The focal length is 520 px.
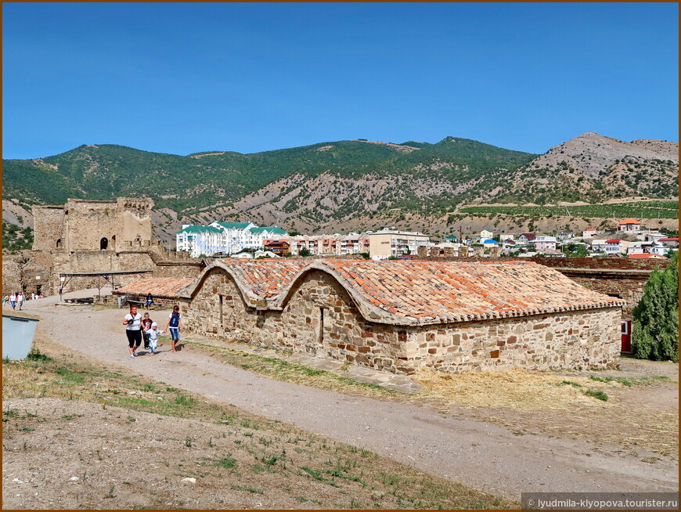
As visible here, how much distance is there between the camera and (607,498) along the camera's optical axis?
5598 mm

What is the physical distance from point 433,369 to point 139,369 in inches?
275

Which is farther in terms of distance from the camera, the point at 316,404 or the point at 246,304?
the point at 246,304

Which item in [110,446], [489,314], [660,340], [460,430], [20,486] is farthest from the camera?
[660,340]

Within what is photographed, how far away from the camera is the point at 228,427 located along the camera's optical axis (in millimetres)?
7105

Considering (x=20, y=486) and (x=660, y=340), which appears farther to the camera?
(x=660, y=340)

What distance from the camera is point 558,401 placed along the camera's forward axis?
9789mm

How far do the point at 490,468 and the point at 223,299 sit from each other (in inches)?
447

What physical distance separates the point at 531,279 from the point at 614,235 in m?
62.1

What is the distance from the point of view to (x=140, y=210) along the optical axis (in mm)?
53250

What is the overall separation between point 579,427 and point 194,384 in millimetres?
7404

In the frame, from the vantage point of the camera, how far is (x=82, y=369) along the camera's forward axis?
36.2ft

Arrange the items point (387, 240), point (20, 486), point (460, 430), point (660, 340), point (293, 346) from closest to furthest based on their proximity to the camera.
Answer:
point (20, 486), point (460, 430), point (293, 346), point (660, 340), point (387, 240)

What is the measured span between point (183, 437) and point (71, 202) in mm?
51863

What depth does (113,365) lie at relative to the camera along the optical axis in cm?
1274

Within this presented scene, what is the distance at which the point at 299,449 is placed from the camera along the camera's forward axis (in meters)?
6.49

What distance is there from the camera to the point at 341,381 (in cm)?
1084

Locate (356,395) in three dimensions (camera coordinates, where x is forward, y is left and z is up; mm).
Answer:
(9930, -309, -2689)

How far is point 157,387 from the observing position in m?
10.1

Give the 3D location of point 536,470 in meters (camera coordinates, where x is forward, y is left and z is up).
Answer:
(6.42, -2.44, -2.66)

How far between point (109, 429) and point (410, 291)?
778 centimetres

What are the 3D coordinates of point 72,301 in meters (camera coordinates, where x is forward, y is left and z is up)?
(35.19, 18.28, -3.12)

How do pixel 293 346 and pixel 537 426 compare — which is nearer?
pixel 537 426
